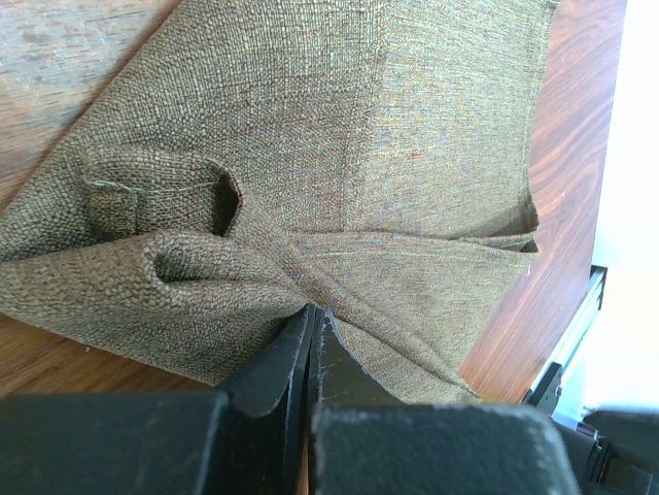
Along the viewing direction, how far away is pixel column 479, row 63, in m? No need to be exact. Roughly 0.21 m
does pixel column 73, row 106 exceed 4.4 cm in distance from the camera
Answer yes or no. Yes
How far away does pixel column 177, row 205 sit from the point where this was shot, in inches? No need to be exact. Roughly 4 in
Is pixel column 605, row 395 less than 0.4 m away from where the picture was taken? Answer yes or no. No
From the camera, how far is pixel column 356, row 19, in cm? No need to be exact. Roughly 14 cm
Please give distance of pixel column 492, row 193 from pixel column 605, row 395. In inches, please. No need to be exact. Roughly 25 in
